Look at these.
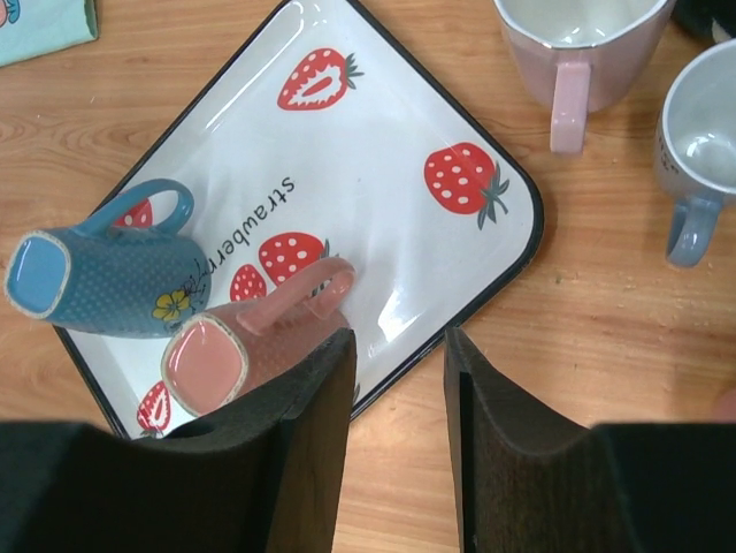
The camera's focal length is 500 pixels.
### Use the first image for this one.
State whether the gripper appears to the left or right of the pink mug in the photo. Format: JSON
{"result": "right"}

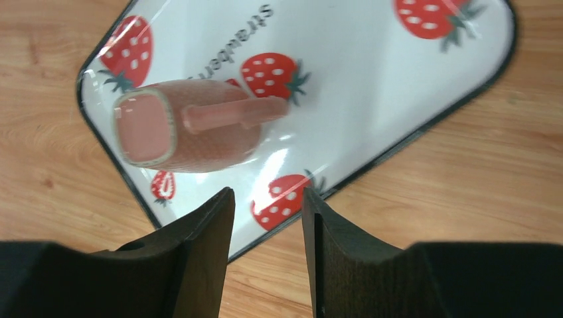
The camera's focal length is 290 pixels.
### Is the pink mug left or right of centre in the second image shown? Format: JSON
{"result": "left"}

